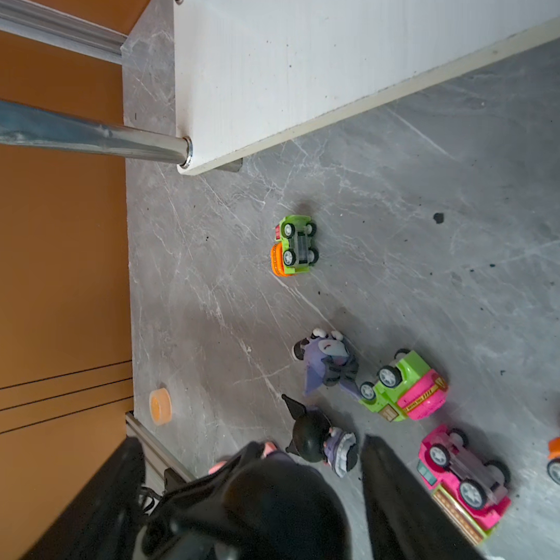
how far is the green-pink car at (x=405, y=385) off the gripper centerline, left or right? Close to 10.0cm right.
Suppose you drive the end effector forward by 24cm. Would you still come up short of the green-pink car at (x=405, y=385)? nope
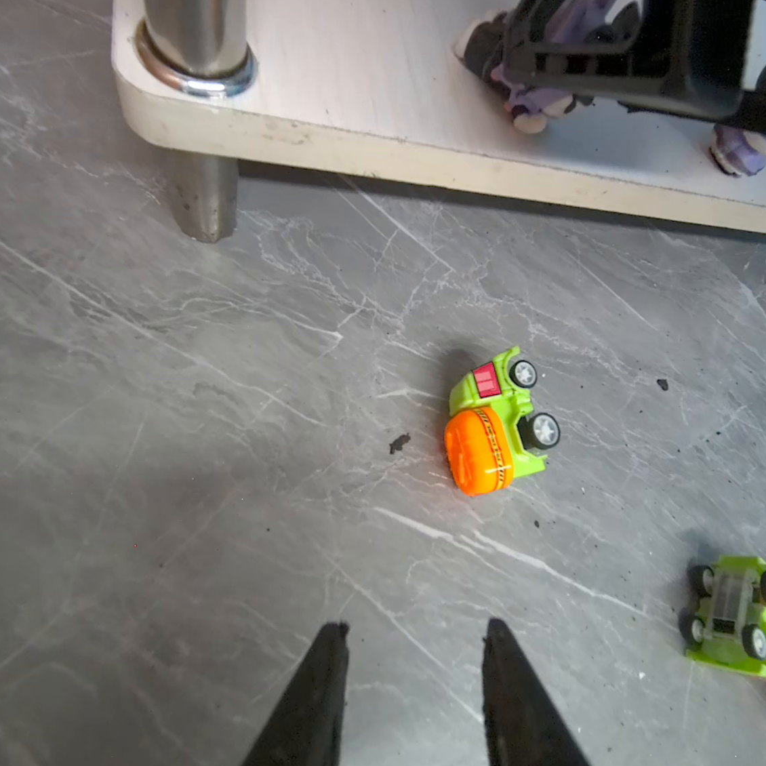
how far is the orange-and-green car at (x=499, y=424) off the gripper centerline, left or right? Close to 3.3cm right.
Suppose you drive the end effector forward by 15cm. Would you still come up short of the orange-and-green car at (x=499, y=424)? nope
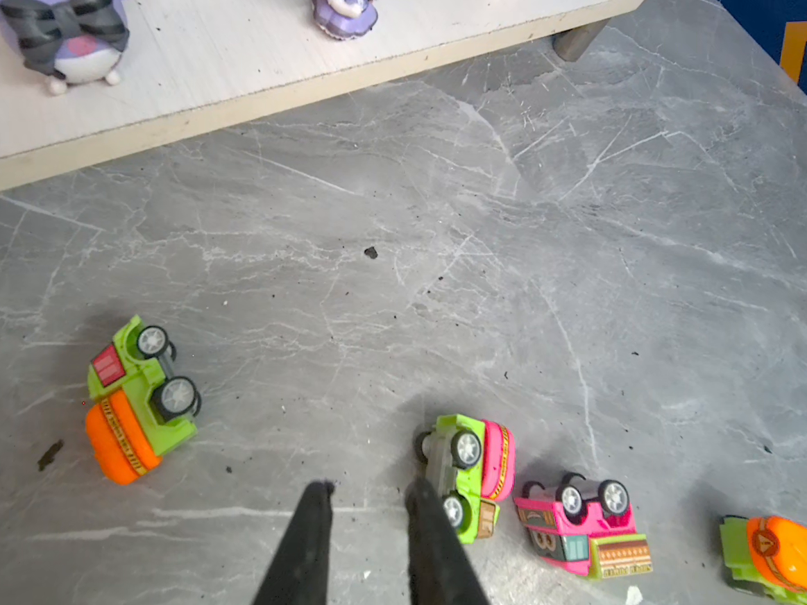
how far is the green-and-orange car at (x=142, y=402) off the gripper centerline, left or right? Close to 8.2cm left.
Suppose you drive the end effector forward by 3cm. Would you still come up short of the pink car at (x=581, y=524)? yep
